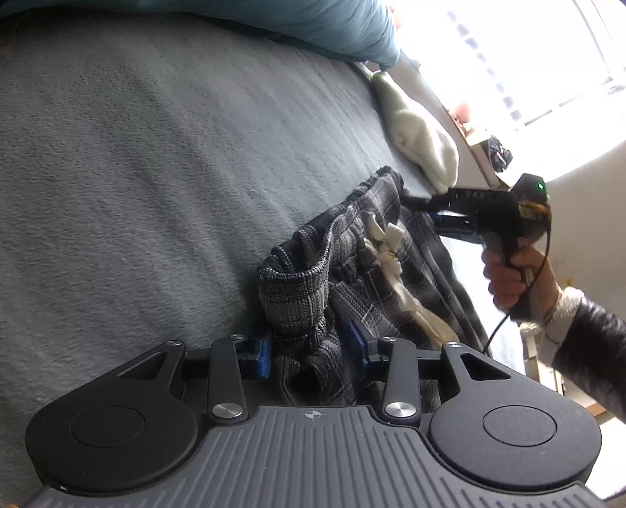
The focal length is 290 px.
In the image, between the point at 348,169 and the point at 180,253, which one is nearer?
the point at 180,253

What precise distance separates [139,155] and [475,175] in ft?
5.174

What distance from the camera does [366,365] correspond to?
98 mm

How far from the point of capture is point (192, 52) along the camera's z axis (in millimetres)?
164

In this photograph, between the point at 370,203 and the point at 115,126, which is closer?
the point at 115,126

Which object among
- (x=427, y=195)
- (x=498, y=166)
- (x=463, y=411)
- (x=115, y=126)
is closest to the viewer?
(x=463, y=411)

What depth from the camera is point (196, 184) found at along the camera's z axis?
0.428 ft

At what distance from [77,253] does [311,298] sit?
0.319 feet

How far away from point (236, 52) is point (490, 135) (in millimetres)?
1543

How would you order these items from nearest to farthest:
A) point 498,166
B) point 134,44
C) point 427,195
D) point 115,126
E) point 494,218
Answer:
1. point 115,126
2. point 134,44
3. point 494,218
4. point 427,195
5. point 498,166

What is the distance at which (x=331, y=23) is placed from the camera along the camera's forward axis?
0.829ft

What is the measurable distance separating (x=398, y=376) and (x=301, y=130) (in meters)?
0.213

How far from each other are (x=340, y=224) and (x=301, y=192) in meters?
0.037

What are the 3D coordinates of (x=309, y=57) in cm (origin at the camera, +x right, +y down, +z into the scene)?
(-0.6, -29.6, 36.1)

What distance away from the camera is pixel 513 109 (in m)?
1.488

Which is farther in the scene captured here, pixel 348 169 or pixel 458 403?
pixel 348 169

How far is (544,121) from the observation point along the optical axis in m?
1.437

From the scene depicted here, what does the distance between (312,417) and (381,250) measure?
147mm

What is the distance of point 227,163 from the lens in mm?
151

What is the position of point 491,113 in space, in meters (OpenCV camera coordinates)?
(1.232, -0.986, 1.560)

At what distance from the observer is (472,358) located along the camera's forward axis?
82mm

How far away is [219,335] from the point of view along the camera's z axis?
4.36 inches

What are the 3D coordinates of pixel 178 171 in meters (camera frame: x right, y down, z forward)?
(-0.064, -0.040, 0.125)
